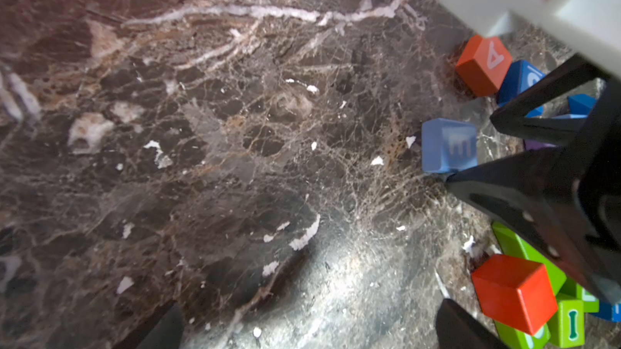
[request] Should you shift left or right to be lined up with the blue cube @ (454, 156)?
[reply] Right.
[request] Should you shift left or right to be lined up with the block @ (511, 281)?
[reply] Right.
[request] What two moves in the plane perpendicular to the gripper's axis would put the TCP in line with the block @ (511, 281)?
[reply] 11.9 centimetres to the right and 3.7 centimetres down.
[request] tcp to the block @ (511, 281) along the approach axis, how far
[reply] Around 4.5 centimetres.
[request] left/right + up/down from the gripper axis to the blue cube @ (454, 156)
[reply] 8.6 centimetres to the right and 2.4 centimetres up.
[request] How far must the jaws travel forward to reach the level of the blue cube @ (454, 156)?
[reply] Around 7.6 centimetres.
